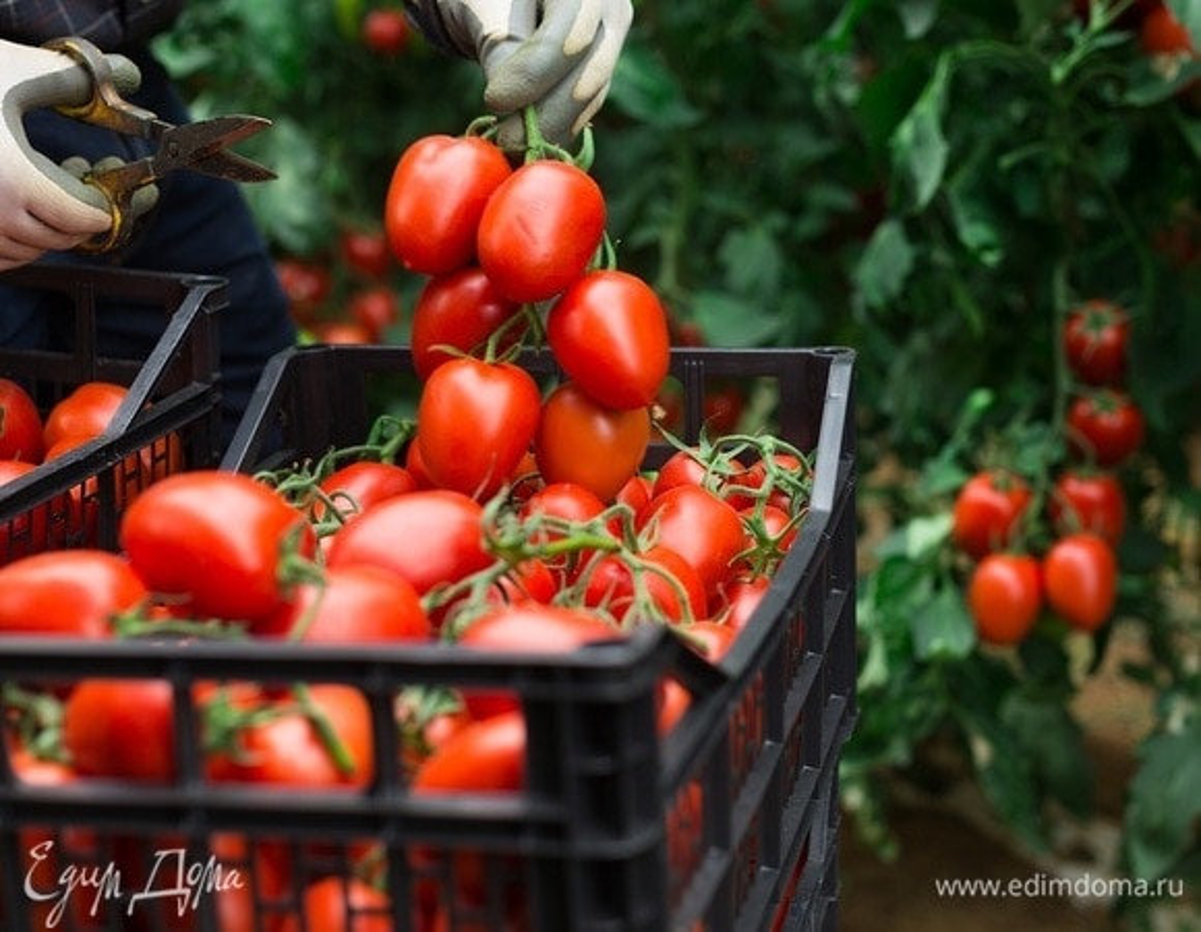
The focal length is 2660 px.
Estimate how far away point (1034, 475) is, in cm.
194.0
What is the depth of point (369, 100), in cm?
270.4
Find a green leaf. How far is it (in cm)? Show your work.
Pixel: (922, 141)
Endpoints: (910, 210), (945, 52)
Size in pixels = √((945 − 910)² + (210 − 52)²) = 162 px
Real size ≈ 11.1 cm
Depth = focal length × real size / size in pixels = 2660 × 11.1 / 162 = 182.3 cm
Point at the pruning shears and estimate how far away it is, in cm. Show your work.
Pixel: (162, 133)
Endpoints: (46, 46), (270, 179)
Size in pixels = √((270 − 46)² + (179 − 46)²) = 261 px
Real size ≈ 13.3 cm
Depth = focal length × real size / size in pixels = 2660 × 13.3 / 261 = 135.5 cm
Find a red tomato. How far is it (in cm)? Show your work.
Pixel: (214, 541)
Endpoints: (121, 522), (309, 556)
Size in pixels = √((309 − 121)² + (556 − 522)²) = 191 px
Real size ≈ 8.0 cm
Depth = focal length × real size / size in pixels = 2660 × 8.0 / 191 = 111.4 cm
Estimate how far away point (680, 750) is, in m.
1.03
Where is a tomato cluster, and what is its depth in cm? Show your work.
Pixel: (1057, 498)
Endpoints: (1007, 643), (1123, 311)
Size in pixels = √((1123 − 1007)² + (643 − 311)²) = 352 px
Real size ≈ 25.5 cm
Depth = focal length × real size / size in pixels = 2660 × 25.5 / 352 = 192.7 cm
